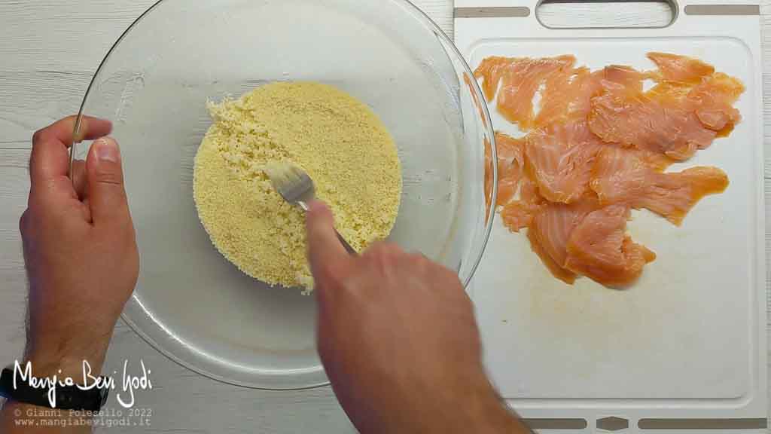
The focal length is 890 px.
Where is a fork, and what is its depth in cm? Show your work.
Position in the image: (297, 189)
Edge pixels: (272, 163), (357, 254)
Apparent size = sqrt((357 - 272)^2 + (254 - 163)^2) = 125 px
Physical size ≈ 9.5 cm
Depth = focal length * physical size / apparent size = 890 * 9.5 / 125 = 67.6 cm
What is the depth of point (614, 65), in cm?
80.6
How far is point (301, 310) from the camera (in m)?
0.725
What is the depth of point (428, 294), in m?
0.573
